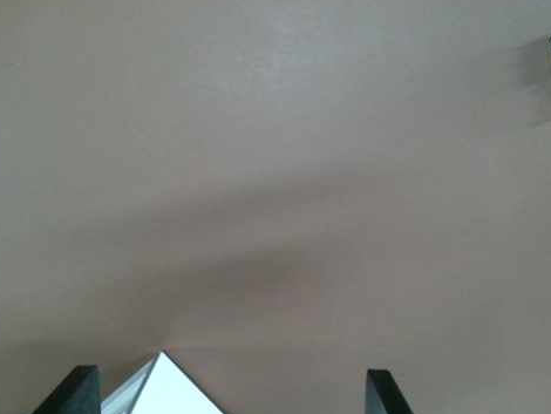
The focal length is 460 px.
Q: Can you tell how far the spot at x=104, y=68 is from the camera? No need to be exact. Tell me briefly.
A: Roughly 447mm.
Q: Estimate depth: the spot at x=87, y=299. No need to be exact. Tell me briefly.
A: 493mm.
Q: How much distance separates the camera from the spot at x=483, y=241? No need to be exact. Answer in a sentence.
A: The spot at x=483, y=241 sits about 483mm away.
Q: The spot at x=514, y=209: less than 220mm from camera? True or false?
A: false
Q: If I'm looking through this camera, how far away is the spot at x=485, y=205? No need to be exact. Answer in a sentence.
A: That's 476mm.
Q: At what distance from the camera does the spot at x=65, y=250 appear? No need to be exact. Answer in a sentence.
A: That's 482mm.
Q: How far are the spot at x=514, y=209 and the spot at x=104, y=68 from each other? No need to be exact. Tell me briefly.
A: Around 442mm, point to point.
